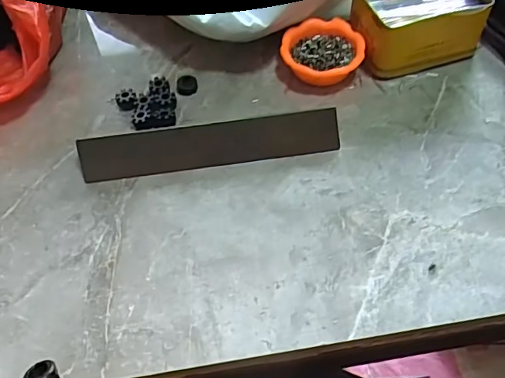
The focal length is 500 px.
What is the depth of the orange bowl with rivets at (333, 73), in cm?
47.1
